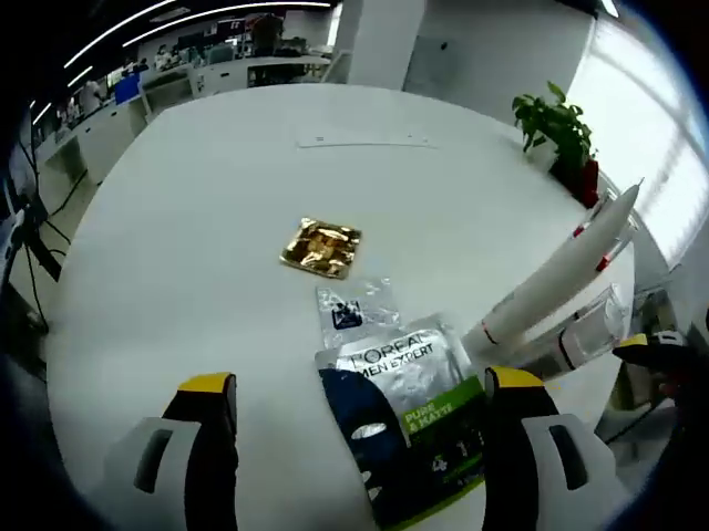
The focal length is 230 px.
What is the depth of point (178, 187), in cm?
24.7
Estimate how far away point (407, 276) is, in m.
0.219
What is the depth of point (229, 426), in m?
0.060
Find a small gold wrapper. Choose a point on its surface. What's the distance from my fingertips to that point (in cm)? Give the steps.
Where the fingertips would meet: at (354, 355), depth ~ 12.4 cm
Small gold wrapper: at (324, 248), depth ~ 22.0 cm
Forward = object depth - fingertip depth = 22.0 - 12.4 = 9.6 cm
Right of the fingertips ~ -3.1 cm
Down from the fingertips ~ -6.6 cm
Distance = sqrt(forward**2 + right**2 + down**2) = sqrt(9.6**2 + (-3.1)**2 + (-6.6)**2) = 12.1 cm
